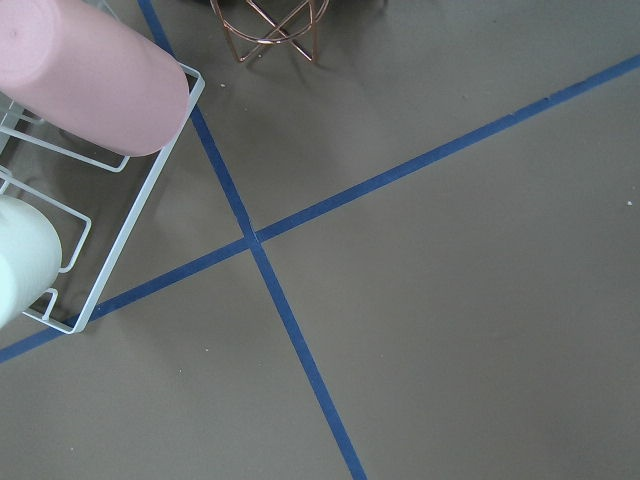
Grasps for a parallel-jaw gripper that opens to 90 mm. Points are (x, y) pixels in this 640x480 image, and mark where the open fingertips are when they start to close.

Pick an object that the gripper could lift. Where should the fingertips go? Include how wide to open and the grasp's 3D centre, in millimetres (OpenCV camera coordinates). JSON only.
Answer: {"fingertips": [[99, 245], [126, 269]], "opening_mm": 29, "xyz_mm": [-162, 12, 364]}

